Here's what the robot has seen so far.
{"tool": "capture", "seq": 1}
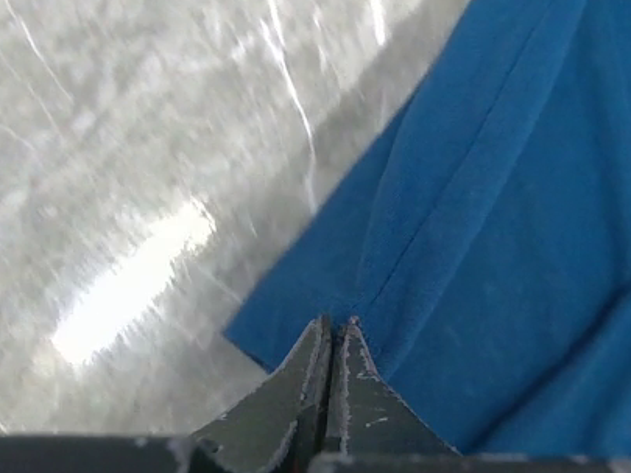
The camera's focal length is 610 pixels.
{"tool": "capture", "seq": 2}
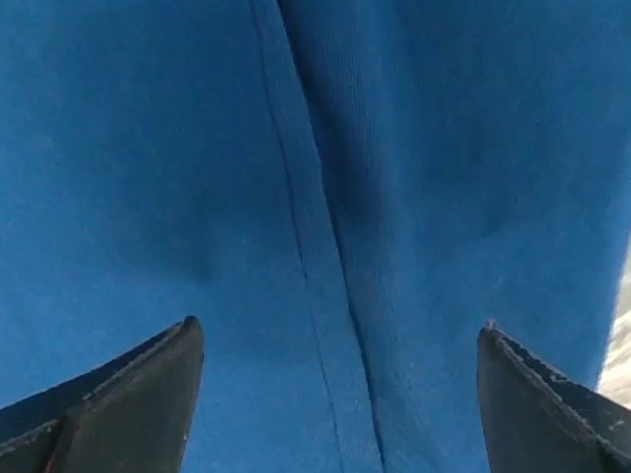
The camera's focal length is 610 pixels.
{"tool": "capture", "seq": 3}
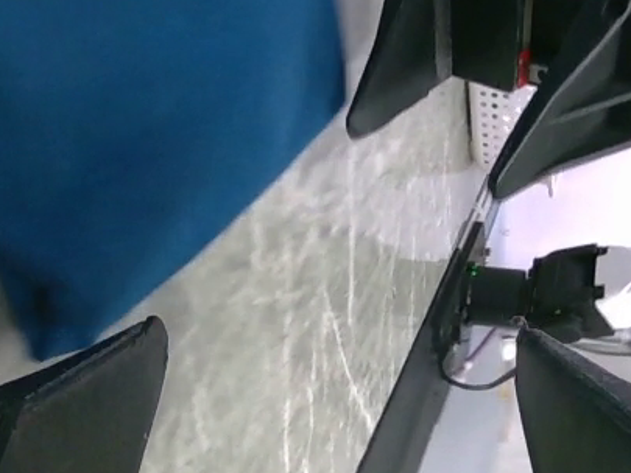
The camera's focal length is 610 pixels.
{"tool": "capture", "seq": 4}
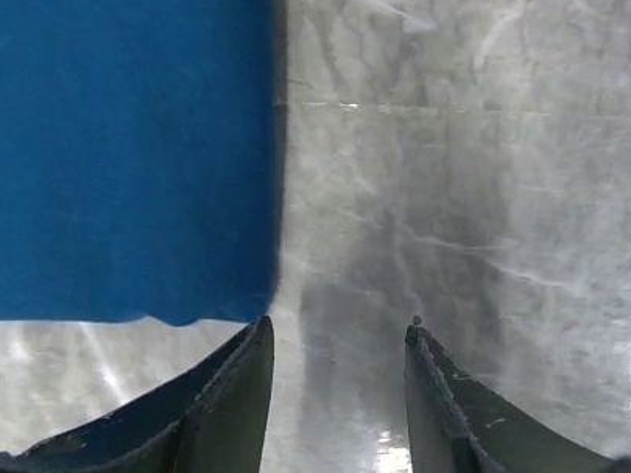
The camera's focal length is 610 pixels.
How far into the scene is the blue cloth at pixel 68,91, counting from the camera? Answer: Approximately 18.3 centimetres.
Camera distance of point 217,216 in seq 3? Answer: I'd say 22.9 centimetres.
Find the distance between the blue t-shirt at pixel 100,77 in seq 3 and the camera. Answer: The blue t-shirt at pixel 100,77 in seq 3 sits about 17.6 centimetres away.
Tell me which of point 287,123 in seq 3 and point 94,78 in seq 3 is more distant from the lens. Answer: Point 287,123 in seq 3, it's more distant.
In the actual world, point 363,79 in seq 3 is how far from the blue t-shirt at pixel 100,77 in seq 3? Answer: approx 14.0 centimetres
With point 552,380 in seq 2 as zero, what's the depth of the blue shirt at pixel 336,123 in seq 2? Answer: Roughly 4.6 centimetres farther from the camera.
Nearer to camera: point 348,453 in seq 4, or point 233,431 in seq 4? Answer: Closer: point 233,431 in seq 4
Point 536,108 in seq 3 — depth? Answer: Around 22.7 centimetres.
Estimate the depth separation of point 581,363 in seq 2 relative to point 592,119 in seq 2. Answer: About 4.9 centimetres.
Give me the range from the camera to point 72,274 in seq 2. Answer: That's 16.9 centimetres.
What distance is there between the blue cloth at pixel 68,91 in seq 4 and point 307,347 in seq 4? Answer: Around 10.1 centimetres.
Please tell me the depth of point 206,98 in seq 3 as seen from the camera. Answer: 21.8 centimetres or so.
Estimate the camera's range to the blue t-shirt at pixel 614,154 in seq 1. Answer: The camera is 27.0 centimetres from the blue t-shirt at pixel 614,154 in seq 1.
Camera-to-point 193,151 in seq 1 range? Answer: Around 24.8 centimetres.
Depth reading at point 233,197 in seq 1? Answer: The camera is 24.9 centimetres from point 233,197 in seq 1.
